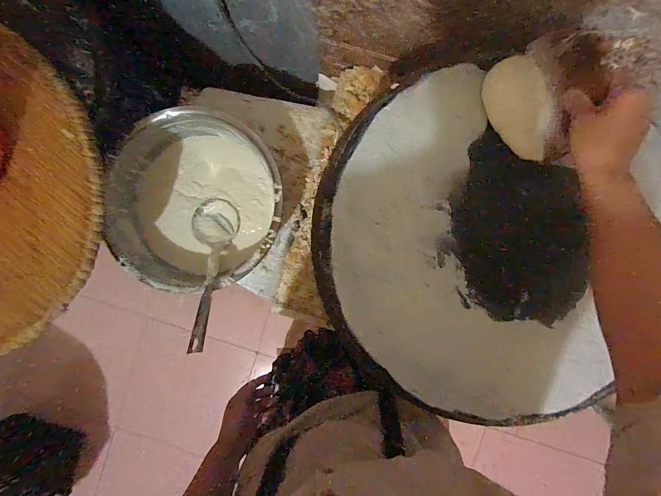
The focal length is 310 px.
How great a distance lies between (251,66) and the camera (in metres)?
0.823

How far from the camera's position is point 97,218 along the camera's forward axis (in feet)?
1.902

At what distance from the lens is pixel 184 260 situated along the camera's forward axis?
72.7cm

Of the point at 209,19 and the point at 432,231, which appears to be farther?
the point at 209,19

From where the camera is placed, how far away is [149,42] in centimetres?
65.4

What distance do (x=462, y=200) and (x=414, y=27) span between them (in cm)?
36.1

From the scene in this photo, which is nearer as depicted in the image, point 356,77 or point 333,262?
point 333,262

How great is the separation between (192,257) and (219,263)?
8.2cm

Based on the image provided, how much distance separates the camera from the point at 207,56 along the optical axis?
75.6 centimetres

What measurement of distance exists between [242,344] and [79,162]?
37.00 inches

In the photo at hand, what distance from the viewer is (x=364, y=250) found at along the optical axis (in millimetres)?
469

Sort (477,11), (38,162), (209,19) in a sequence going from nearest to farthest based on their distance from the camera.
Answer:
(38,162)
(477,11)
(209,19)

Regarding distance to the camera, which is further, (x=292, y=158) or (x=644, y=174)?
(x=292, y=158)

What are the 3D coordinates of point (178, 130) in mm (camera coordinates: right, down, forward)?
(-348, -268, 706)

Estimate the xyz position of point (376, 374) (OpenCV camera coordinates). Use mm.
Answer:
(67, 184, 459)

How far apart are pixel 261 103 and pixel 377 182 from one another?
1.661 feet

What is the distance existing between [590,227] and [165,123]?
2.513ft

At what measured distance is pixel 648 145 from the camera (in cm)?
44.6

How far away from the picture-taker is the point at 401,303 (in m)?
0.461

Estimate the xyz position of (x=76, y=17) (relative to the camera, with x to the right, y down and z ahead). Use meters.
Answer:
(-0.427, -0.388, 0.513)

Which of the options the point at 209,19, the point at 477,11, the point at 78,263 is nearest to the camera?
the point at 477,11

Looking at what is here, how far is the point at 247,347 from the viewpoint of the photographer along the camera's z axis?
1311 millimetres

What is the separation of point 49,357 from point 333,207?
61.3cm
